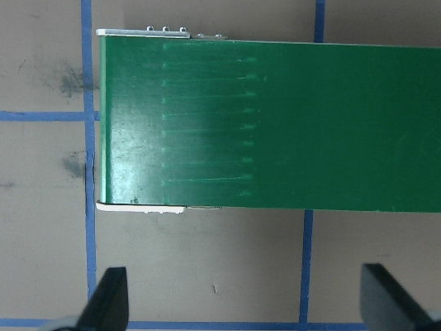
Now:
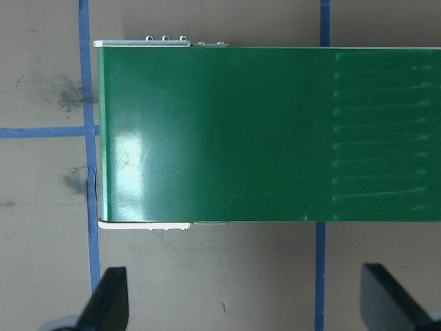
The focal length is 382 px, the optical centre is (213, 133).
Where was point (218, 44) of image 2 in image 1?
[216, 36]
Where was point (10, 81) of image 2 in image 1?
[12, 65]
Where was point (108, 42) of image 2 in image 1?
[110, 31]
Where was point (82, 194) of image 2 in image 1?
[81, 178]
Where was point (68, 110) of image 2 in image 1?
[68, 95]
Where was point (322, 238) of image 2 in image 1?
[309, 226]
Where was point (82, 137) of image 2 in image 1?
[82, 122]
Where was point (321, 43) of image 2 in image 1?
[315, 38]
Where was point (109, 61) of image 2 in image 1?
[111, 50]
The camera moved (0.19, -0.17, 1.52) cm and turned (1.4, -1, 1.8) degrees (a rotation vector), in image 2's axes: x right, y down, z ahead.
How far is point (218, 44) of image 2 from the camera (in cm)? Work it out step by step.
In image 1: (216, 36)
Lens distortion: small
With the camera's turn undone = (216, 36) rotated by (-1.4, 1, -1.8) degrees = (220, 46)
Shift in x = 220 - 218 = 2 px, too small to triangulate
Depth by eye ≈ 37.9 cm
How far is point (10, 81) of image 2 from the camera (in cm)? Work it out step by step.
In image 1: (12, 65)
Lens distortion: small
With the camera's turn undone = (12, 65) rotated by (-1.4, 1, -1.8) degrees = (19, 81)
Shift in x = 19 - 10 = 9 px, too small to triangulate
Depth by eye ≈ 39.1 cm
